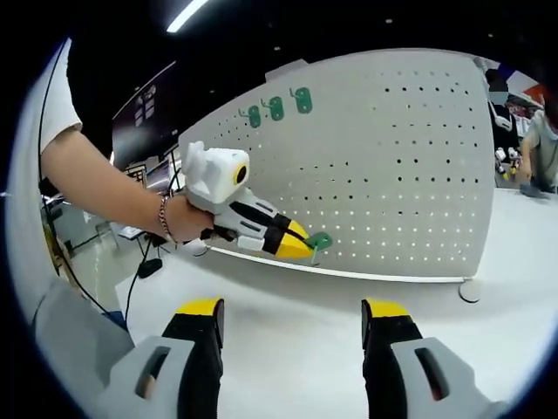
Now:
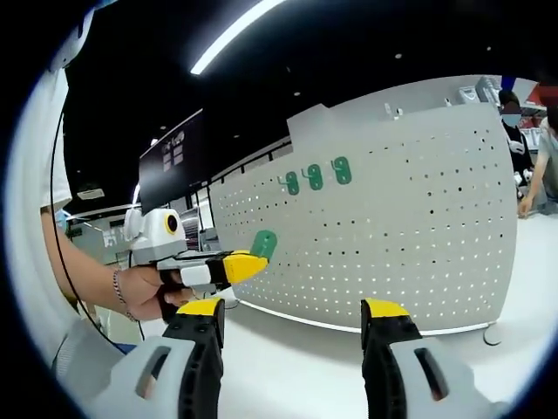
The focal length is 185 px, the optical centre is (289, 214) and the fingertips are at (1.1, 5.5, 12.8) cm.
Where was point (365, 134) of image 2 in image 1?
[333, 67]
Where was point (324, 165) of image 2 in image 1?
[286, 97]
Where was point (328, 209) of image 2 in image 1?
[290, 142]
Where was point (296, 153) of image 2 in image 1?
[259, 87]
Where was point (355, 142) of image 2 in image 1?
[321, 76]
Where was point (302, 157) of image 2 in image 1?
[265, 91]
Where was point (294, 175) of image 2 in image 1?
[256, 108]
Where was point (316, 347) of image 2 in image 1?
[293, 291]
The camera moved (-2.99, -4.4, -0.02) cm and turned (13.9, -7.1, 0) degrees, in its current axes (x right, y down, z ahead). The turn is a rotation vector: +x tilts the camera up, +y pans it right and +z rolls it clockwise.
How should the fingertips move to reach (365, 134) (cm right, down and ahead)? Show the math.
In image 1: (333, 67)
Lens distortion: too large to triangulate
Depth by eye: about 25.1 cm
Right of the camera: about 11.9 cm
Down from the camera: about -12.4 cm
From the fingertips = (right, down, depth) - fingertips = (11.9, -12.4, 25.1) - (1.1, 5.5, 12.8) = (10.8, -17.9, 12.3) cm
Between the fingers? no
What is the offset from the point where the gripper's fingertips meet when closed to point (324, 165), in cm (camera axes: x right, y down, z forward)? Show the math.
In image 1: (286, 97)
Lens distortion: too large to triangulate
Depth by eye: about 30.2 cm
Right of the camera: about 6.0 cm
Down from the camera: about -8.3 cm
From the fingertips = (right, down, depth) - fingertips = (6.0, -8.3, 30.2) - (1.1, 5.5, 12.8) = (4.9, -13.8, 17.4) cm
Between the fingers? no
